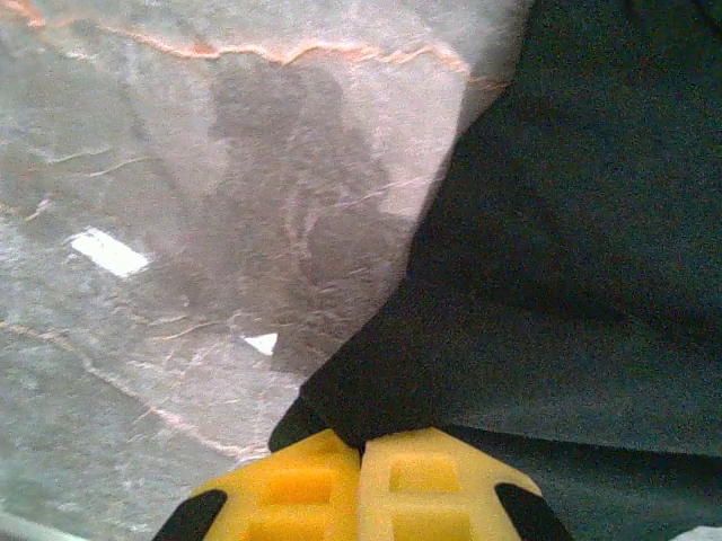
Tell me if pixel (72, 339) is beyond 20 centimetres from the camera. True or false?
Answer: false
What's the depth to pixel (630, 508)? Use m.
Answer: about 0.158 metres
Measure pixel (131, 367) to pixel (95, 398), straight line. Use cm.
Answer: about 1.4 centimetres
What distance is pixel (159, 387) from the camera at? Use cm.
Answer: about 12.2 centimetres
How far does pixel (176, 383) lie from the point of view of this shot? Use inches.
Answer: about 4.8 inches
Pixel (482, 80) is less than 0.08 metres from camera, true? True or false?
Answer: false
